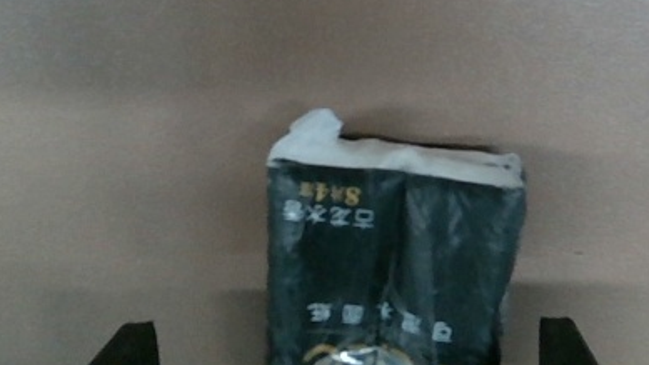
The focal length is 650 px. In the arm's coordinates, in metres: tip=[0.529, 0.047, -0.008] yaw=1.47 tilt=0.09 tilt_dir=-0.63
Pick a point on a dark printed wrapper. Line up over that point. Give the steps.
Dark printed wrapper: pixel (394, 320)
Spot straight below the gripper: (350, 332)
Offset right in the image: about 0.013 m
Offset up in the image: about 0.023 m
Image right, in the arm's axes = (cos(yaw), sin(yaw)) = (cos(1.47), sin(1.47)) = (0.101, 0.995)
Image up, in the arm's axes = (-sin(yaw), cos(yaw)) = (-0.995, 0.101)
Move = offset right * image right + offset up * image up = 0.013 * (0.101, 0.995) + 0.023 * (-0.995, 0.101) = (-0.022, 0.015) m
New position = tip + move = (0.529, 0.047) + (-0.022, 0.015) = (0.507, 0.062) m
Distance to move = sqrt((-0.022)^2 + 0.015^2) = 0.027 m
Lined up before the move (within 0.02 m)? 0.027 >= 0.02, so no
